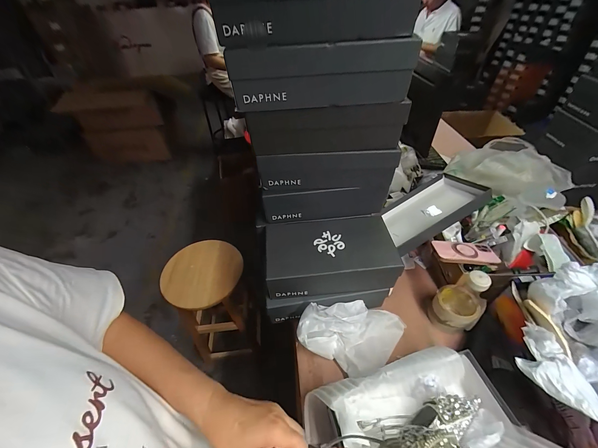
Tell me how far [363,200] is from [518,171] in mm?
495

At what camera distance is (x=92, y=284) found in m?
0.309

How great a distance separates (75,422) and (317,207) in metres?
0.520

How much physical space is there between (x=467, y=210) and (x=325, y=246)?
389 mm

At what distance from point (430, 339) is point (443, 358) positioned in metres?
0.133

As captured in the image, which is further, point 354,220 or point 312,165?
point 354,220

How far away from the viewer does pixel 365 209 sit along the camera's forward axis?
2.101 ft

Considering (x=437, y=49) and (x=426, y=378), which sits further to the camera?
(x=437, y=49)

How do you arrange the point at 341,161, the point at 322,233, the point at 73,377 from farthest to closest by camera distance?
the point at 322,233
the point at 341,161
the point at 73,377

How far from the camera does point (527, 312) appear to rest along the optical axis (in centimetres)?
51.0

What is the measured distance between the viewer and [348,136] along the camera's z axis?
1.608ft

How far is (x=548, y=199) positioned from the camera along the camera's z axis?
2.088 feet

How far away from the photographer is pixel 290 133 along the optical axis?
1.609 ft

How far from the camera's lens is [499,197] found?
713mm

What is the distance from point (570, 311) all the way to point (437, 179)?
1.467 ft

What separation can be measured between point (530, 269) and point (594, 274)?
17.1cm

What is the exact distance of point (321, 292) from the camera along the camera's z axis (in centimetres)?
59.4

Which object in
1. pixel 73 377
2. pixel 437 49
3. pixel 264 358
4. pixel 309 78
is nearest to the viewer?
pixel 73 377

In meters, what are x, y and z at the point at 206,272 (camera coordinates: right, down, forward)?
(-0.318, 0.168, 0.879)

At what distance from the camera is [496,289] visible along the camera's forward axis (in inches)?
23.92

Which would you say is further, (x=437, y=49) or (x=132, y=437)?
(x=437, y=49)

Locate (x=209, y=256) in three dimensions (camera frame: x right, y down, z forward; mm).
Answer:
(-327, 117, 928)

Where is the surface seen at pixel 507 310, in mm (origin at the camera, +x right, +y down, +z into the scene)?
(458, 191, 560)
